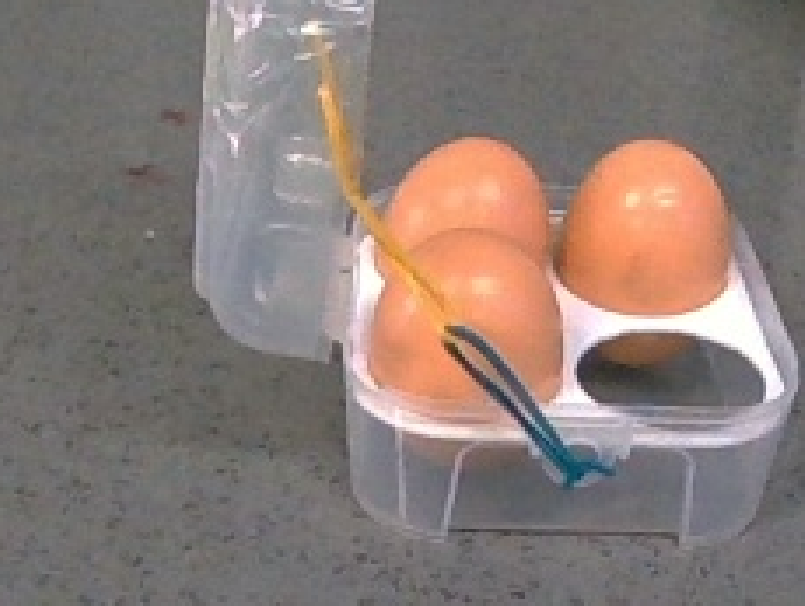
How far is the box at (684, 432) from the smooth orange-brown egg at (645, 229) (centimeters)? 5.6 centimeters.
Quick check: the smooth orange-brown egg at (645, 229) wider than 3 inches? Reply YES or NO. NO.
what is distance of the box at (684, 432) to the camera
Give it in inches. 11.4 inches.
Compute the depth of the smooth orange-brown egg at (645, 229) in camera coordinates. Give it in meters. 0.322 meters.
